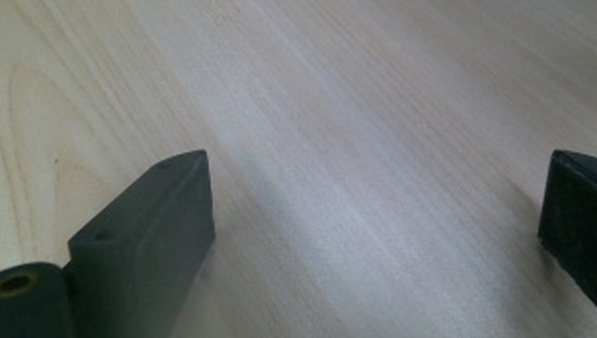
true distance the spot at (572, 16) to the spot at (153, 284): 5.6 in
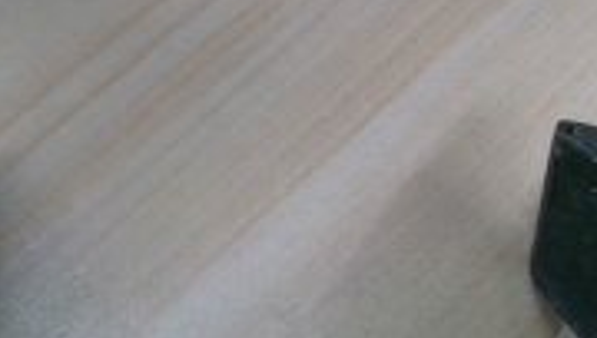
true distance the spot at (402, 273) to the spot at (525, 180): 1.0 in
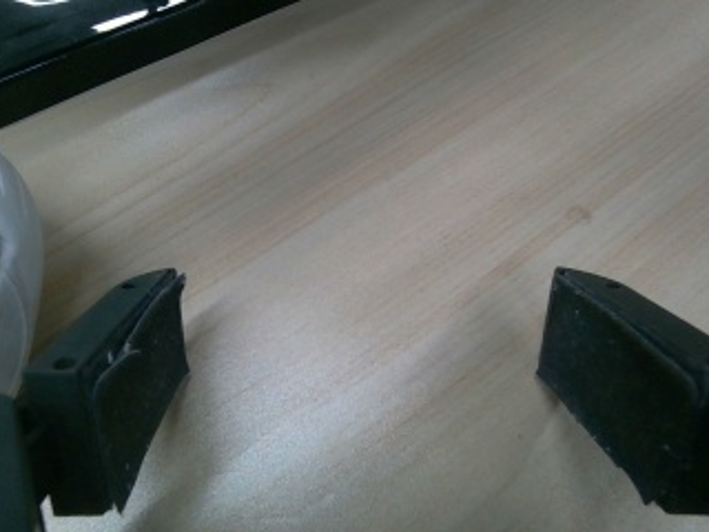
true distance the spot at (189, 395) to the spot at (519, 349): 2.8 in
